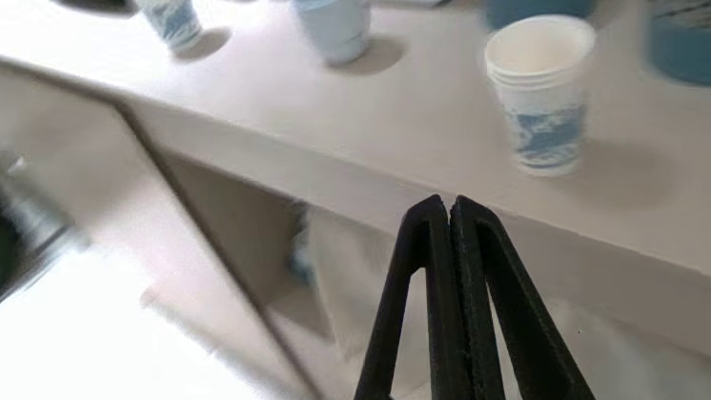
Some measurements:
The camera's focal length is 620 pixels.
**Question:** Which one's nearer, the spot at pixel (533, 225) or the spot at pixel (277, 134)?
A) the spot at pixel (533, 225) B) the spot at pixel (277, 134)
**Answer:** A) the spot at pixel (533, 225)

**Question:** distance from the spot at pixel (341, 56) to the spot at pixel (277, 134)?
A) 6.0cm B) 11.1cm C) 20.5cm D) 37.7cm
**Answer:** B) 11.1cm

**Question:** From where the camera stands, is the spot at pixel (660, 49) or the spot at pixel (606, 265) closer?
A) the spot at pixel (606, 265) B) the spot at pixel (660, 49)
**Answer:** A) the spot at pixel (606, 265)

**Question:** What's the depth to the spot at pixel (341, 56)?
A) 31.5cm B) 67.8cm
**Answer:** B) 67.8cm

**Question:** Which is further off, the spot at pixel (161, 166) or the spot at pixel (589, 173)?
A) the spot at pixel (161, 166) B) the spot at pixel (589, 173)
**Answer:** A) the spot at pixel (161, 166)

